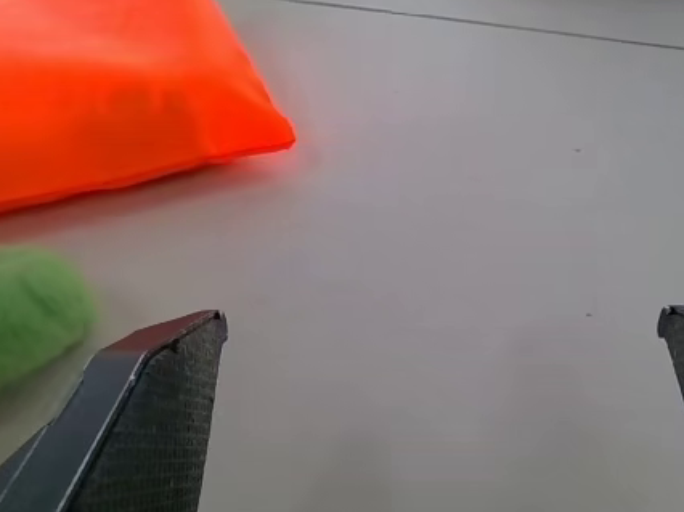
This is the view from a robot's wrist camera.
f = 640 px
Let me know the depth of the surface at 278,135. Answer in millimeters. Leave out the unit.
206

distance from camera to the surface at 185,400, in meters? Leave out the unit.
0.083

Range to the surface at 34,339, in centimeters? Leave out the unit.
13.9

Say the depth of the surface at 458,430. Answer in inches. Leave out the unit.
4.7

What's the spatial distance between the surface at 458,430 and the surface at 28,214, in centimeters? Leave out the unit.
14.7

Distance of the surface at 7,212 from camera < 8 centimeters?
no

